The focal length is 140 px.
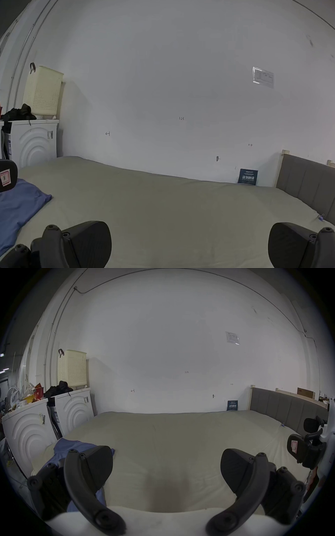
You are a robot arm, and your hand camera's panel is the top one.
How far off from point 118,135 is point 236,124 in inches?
39.55

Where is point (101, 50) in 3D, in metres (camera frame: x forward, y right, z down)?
(1.248, -0.700, -0.870)

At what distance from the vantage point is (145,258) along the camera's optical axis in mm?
292

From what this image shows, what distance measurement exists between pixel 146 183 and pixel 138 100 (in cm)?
68.0

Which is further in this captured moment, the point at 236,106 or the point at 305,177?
the point at 236,106

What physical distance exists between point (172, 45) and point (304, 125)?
58.12 inches

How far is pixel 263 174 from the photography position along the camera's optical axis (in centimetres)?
102.4

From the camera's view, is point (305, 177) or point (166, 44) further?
point (166, 44)

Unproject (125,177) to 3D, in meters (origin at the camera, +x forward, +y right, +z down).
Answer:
(0.927, -0.293, 0.293)

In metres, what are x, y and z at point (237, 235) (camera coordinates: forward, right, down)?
(0.389, 0.248, 0.376)

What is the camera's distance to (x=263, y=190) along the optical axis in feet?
2.783

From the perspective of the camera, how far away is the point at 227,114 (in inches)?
42.57

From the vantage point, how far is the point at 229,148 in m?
1.078

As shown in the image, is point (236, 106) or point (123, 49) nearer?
point (236, 106)

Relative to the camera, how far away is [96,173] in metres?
0.932

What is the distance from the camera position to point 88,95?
4.156 feet

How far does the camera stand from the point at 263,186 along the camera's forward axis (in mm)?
939

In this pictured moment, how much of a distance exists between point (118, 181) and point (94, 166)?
0.383 meters

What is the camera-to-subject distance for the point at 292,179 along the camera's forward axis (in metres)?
0.732

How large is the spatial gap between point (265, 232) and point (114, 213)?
0.623m

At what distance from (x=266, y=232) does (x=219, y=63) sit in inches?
48.78
